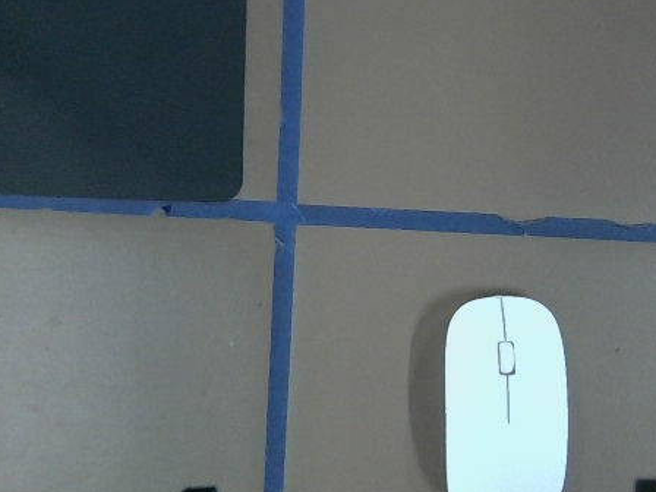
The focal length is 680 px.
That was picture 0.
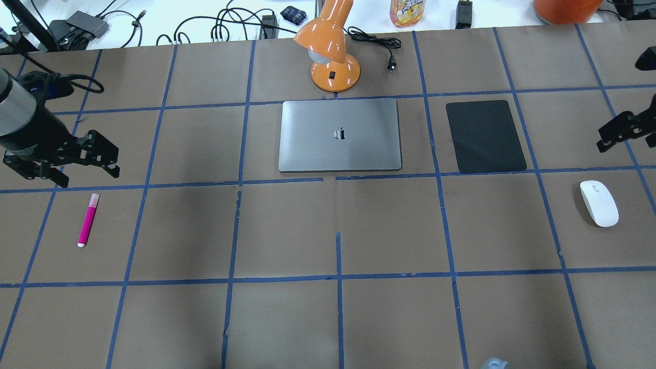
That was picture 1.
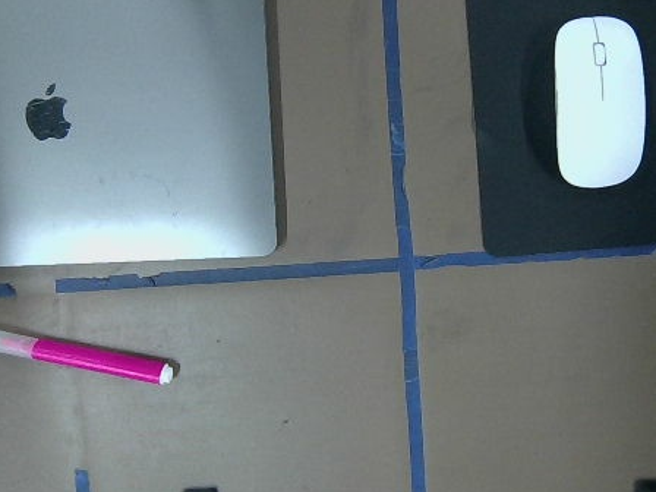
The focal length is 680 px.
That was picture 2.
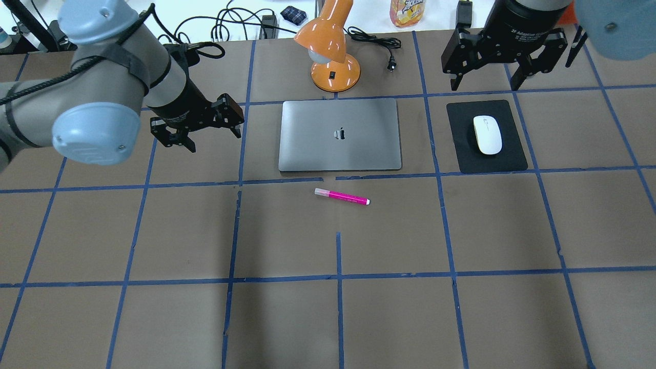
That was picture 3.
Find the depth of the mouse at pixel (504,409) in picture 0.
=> It's roughly 32.0 cm from the lens.
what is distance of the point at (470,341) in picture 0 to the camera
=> That's 32.1 cm.
